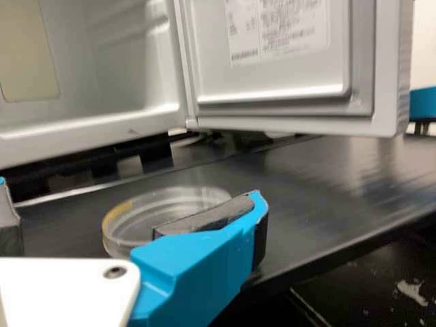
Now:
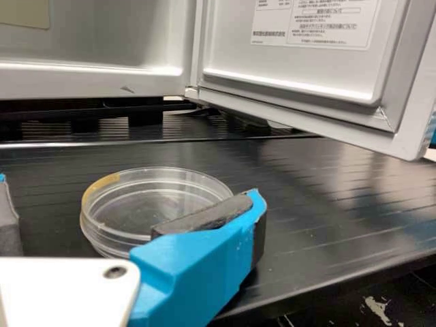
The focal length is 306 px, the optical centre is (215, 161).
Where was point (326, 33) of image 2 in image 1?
[291, 43]
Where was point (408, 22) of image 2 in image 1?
[355, 16]
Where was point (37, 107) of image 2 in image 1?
[59, 164]
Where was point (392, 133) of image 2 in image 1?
[369, 116]
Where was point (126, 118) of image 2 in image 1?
[138, 157]
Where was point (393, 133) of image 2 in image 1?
[370, 115]
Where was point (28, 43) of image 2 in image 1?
[43, 112]
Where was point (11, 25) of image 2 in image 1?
[26, 100]
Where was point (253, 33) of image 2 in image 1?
[231, 58]
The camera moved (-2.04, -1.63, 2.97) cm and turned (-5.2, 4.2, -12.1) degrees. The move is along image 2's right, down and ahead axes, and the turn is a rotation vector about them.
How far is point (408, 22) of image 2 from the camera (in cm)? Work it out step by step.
In image 1: (355, 16)
Lens distortion: small
Without the rotation = (355, 16) rotated by (5.2, -4.2, 12.1) degrees = (364, 18)
Parallax in x = 364 - 408 = -44 px
Pixels from centre = 364 - 215 = 149 px
Depth = (focal length * move right - pixels from centre * move ahead) / parallax = (306 * (-2.04) - 149 * 2.97) / (-44) = (-624.24 - 442.53) / (-44) = -1066.77 / (-44) = 24.2 cm
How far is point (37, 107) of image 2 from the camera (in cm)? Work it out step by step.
In image 1: (59, 164)
Lens distortion: small
Without the rotation = (59, 164) rotated by (5.2, -4.2, 12.1) degrees = (34, 99)
Parallax in y = 99 - 107 = -8 px, too small to triangulate
Estimated depth ~ 36.6 cm
